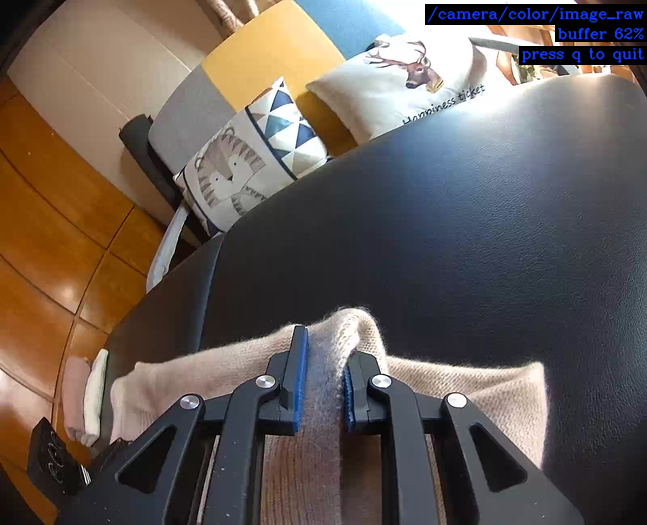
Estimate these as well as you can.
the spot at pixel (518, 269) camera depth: 11 centimeters
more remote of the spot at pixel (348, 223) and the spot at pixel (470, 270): the spot at pixel (348, 223)
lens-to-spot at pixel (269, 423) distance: 7 centimeters
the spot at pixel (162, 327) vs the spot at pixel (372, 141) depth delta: 8 centimeters
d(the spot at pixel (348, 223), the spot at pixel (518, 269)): 14 centimeters
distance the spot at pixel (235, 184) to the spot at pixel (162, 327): 50 centimeters
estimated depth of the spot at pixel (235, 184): 70 centimeters
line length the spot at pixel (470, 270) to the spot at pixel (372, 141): 20 centimeters
